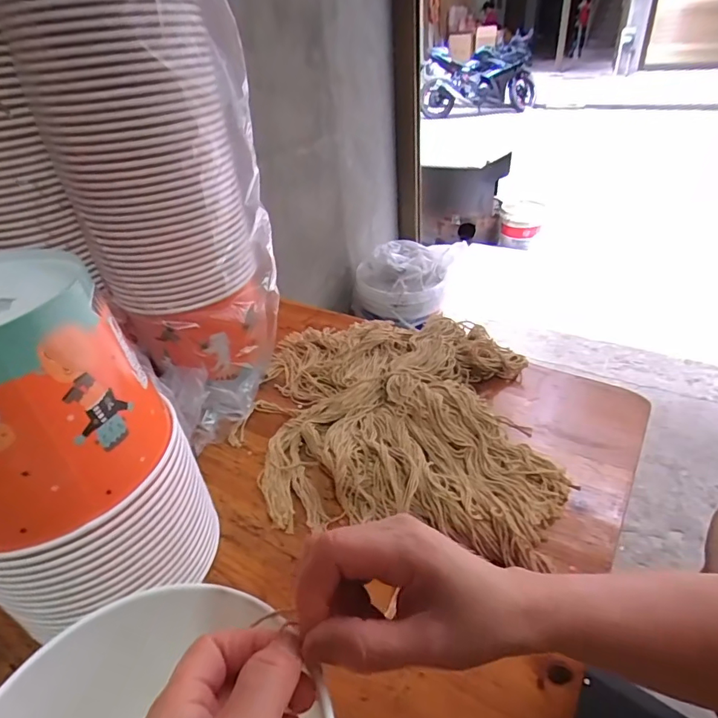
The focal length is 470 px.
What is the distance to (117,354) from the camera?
0.307 metres

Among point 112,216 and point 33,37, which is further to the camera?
point 112,216

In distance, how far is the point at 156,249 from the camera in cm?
48.2

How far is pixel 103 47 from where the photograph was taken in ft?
1.259

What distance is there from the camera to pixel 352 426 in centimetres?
47.9

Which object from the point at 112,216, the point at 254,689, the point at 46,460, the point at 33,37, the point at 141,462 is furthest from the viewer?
the point at 112,216

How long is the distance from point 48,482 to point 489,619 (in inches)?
9.98

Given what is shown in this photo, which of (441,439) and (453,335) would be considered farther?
(453,335)

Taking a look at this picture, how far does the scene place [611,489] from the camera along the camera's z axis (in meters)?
0.441

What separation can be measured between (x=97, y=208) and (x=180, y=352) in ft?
0.565

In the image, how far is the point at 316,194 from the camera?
140.2 cm

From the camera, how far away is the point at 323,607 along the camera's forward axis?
0.212 metres

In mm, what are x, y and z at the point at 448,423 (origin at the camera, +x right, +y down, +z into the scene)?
(88, 63, 464)

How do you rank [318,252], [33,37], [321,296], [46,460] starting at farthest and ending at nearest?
[321,296]
[318,252]
[33,37]
[46,460]

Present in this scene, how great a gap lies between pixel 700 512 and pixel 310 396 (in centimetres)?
114.8

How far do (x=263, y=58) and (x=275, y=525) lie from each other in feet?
3.685

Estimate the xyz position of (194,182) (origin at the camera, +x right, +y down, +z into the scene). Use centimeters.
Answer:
(-15.9, -17.2, 45.8)

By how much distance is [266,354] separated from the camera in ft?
1.960

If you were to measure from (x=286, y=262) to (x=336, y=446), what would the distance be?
1.222 meters

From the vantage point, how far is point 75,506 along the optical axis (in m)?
0.289

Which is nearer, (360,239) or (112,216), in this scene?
(112,216)

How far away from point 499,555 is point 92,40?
52.7 centimetres

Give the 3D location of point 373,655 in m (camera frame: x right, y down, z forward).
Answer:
(0.006, 0.130, 0.207)
